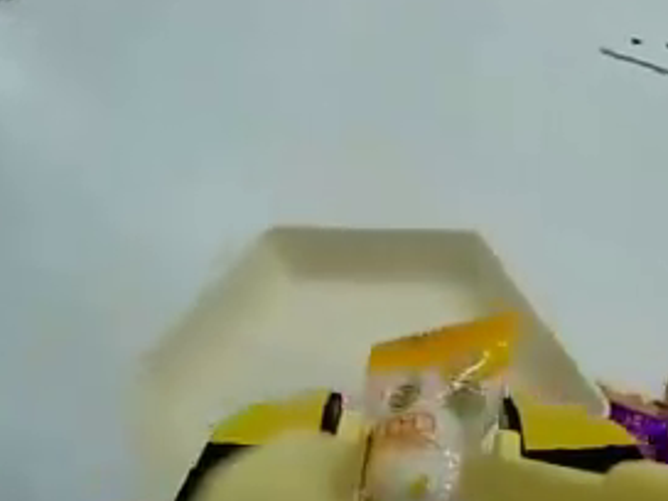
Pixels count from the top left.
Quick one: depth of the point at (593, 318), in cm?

24.9 centimeters

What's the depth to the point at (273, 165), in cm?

36.5 centimeters

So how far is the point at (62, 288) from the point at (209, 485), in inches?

12.5 inches

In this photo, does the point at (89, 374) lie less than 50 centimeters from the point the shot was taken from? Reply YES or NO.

YES

